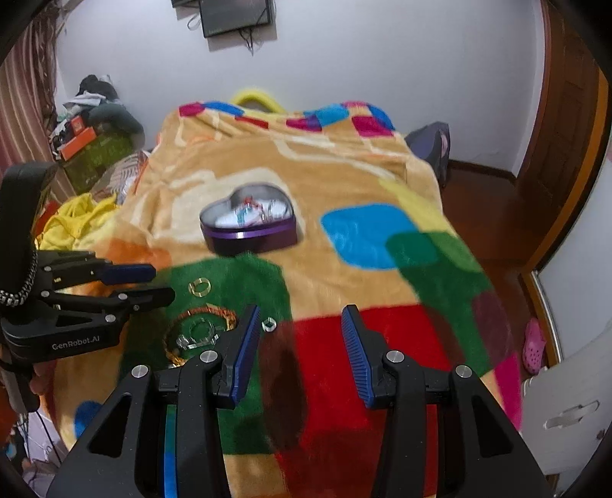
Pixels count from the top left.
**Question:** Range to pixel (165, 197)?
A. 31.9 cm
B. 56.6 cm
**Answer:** A. 31.9 cm

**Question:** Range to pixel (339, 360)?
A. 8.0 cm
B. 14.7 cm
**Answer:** B. 14.7 cm

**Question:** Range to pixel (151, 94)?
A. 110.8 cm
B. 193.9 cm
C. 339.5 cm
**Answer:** A. 110.8 cm

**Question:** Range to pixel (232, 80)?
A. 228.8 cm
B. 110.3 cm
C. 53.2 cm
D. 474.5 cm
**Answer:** B. 110.3 cm

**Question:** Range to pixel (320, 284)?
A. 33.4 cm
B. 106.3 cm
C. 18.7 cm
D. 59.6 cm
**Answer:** C. 18.7 cm

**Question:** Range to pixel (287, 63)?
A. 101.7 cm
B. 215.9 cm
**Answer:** A. 101.7 cm

